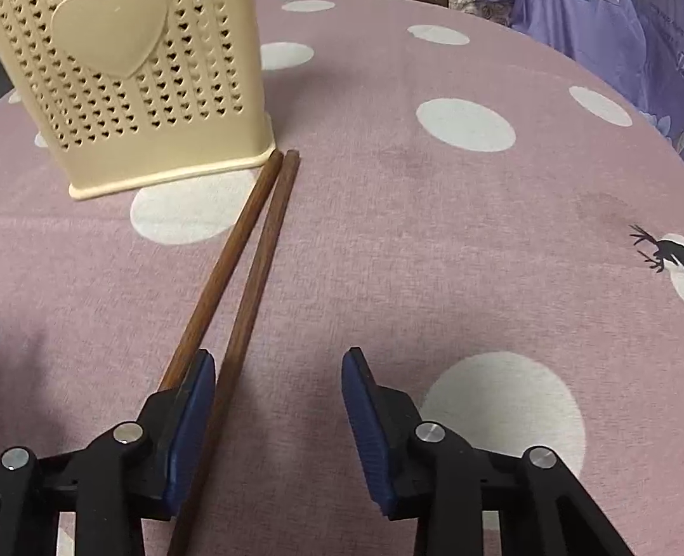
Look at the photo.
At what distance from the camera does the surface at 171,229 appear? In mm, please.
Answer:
The depth is 181 mm.
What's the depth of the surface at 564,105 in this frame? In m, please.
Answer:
Its depth is about 0.28 m.
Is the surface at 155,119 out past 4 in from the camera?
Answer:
yes
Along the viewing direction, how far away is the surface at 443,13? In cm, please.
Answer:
43 cm or so.
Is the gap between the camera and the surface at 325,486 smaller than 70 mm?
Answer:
no
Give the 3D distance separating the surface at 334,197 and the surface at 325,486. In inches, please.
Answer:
approx 5 in
